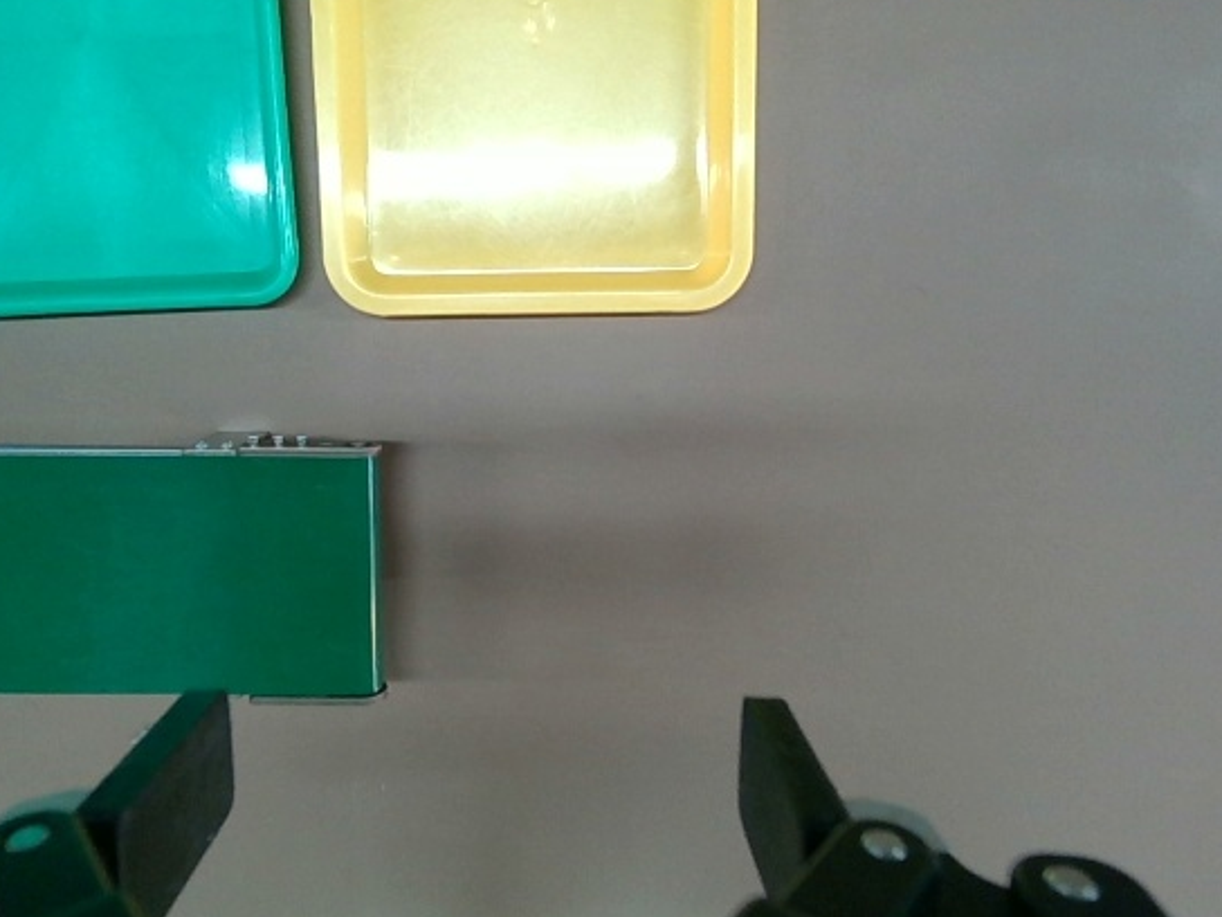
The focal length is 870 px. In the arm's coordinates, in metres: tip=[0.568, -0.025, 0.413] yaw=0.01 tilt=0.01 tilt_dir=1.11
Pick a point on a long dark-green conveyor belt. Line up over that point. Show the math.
Long dark-green conveyor belt: at (97, 567)
Where the gripper would land: (527, 422)
Gap right in the picture ≈ -0.257 m
Gap up in the picture ≈ -0.074 m
Picture right, in the arm's axes = (cos(yaw), sin(yaw)) = (cos(0.01), sin(0.01)) = (1.000, 0.010)
Picture up, in the arm's axes = (-sin(yaw), cos(yaw)) = (-0.010, 1.000)
Move = gap right × picture right + gap up × picture up = -0.257 × (1.000, 0.010) + (-0.074) × (-0.010, 1.000) = (-0.256, -0.077) m
Target = tip + move = (0.568, -0.025) + (-0.256, -0.077) = (0.312, -0.102) m
Length of the move = √((-0.256)² + (-0.077)²) = 0.267 m
Already lined up (within 0.02 m)? 0.267 ≥ 0.02, so no
